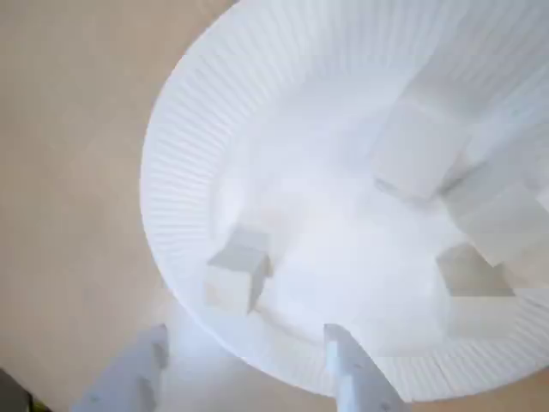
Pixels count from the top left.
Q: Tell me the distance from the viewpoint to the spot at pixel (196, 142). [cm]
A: 13.2 cm.
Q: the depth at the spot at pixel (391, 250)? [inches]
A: 5.3 in.
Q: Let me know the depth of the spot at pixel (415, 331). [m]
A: 0.148 m.
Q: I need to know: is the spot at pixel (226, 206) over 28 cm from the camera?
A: No.
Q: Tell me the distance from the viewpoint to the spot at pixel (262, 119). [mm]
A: 124 mm.
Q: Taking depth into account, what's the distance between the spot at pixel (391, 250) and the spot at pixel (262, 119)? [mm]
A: 81 mm.
